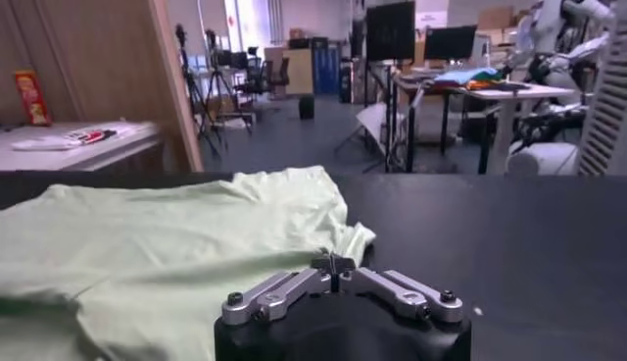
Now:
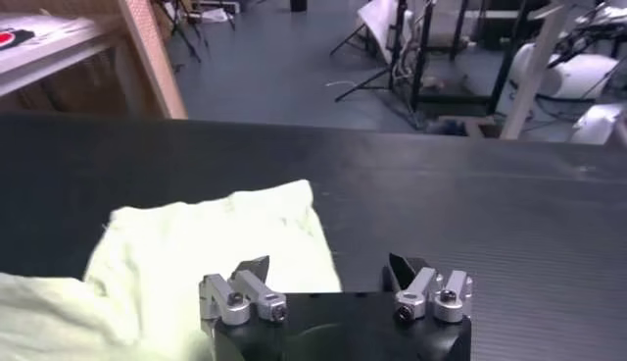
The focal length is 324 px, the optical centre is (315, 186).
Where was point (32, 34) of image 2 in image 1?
[115, 132]
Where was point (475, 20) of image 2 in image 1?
[460, 120]
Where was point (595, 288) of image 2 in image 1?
[458, 231]
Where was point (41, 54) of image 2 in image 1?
[119, 145]
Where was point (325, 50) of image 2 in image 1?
[330, 148]
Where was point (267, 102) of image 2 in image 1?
hidden
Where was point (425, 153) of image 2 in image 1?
[378, 182]
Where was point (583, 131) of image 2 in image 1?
hidden
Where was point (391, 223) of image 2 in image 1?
[351, 211]
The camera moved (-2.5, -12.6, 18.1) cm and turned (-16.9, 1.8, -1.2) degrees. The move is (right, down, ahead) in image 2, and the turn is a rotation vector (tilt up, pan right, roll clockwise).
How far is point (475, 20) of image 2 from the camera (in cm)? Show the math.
Match in image 1: (460, 120)
Lens distortion: small
Corrected for the turn = (460, 120) rotated by (16.9, -1.8, 1.2) degrees = (466, 16)
Disparity in x = 466 - 475 = -9 px, too small to triangulate
Depth ≈ 316.2 cm
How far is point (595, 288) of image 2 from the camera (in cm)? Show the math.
Match in image 1: (458, 231)
Lens distortion: small
Corrected for the turn = (458, 231) rotated by (16.9, -1.8, 1.2) degrees = (446, 138)
Disparity in y = 138 - 288 = -150 px
Pixels from centre = 138 - 186 = -48 px
Depth = (focal length · move down - pixels from centre · move ahead) / disparity = (324 · (-12.6) - (-48) · 18.1) / (-150) = (-4082.4 - (-868.8)) / (-150) = -3213.6 / (-150) = 21.4 cm
